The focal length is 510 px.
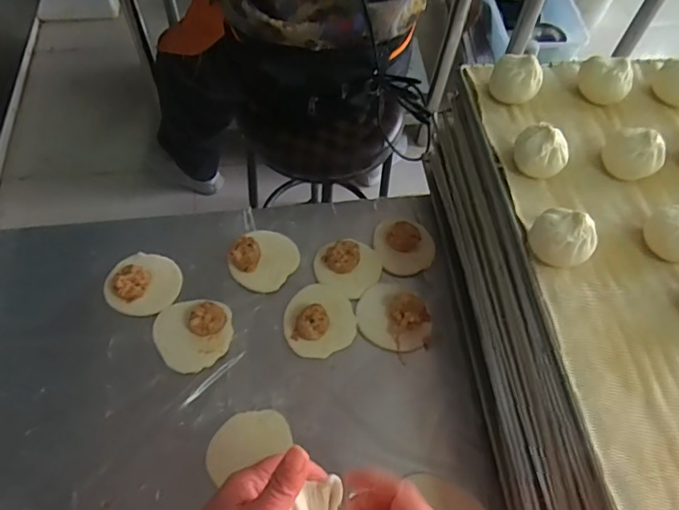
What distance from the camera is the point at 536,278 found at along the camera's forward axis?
0.457 m

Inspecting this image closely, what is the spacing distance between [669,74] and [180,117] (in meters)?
1.191

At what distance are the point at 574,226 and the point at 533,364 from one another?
13.1 centimetres

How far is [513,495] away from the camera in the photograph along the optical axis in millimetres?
506

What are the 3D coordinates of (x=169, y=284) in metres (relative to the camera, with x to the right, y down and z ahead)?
(-0.210, 0.036, 0.636)

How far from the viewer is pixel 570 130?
554 mm

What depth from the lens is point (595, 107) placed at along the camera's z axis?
0.575 m

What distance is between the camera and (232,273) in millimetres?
644

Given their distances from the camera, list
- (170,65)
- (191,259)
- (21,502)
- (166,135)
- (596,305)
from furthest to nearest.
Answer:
(166,135) > (170,65) > (191,259) > (21,502) > (596,305)

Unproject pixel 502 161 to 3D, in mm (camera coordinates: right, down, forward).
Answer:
(166, -95, 524)

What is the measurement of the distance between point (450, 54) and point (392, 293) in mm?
1067

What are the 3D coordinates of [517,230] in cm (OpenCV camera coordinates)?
(16.7, -2.3, 48.5)

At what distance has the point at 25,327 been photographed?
0.611 m

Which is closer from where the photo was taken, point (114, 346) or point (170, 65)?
point (114, 346)

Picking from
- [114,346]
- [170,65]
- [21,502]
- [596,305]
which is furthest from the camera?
[170,65]

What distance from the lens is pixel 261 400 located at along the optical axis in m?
0.572

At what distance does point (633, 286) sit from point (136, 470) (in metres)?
0.515

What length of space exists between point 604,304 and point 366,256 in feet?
0.971

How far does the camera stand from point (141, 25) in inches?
53.95

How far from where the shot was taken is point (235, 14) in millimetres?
800

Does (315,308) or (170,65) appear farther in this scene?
(170,65)

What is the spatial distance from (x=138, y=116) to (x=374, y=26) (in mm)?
1133
